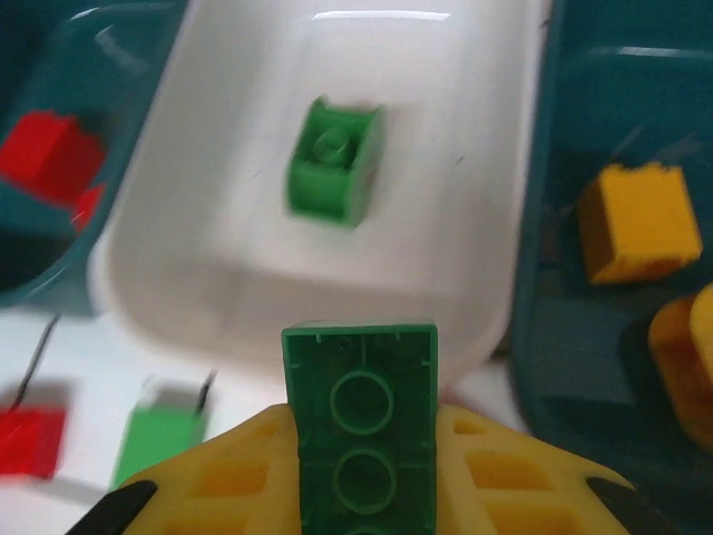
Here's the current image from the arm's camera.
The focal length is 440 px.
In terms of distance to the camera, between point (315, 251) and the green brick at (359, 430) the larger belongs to point (315, 251).
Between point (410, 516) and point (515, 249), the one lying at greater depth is point (515, 249).
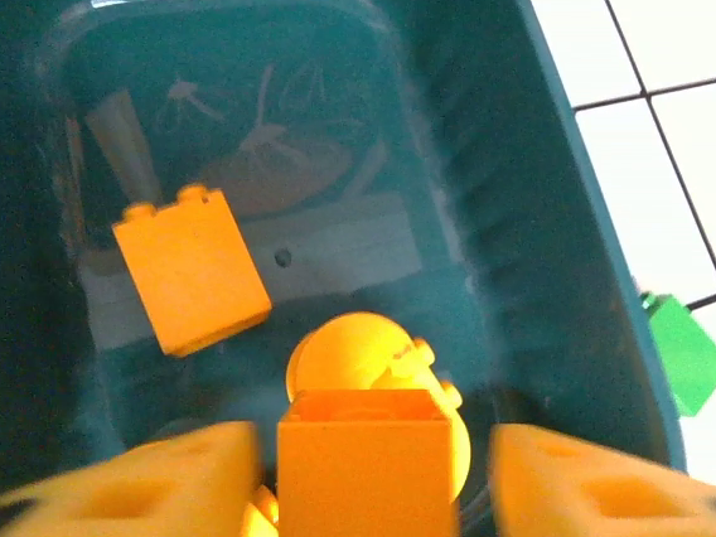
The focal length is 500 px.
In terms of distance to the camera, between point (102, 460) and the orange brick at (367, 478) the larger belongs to point (102, 460).
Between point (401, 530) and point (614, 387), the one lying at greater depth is point (614, 387).
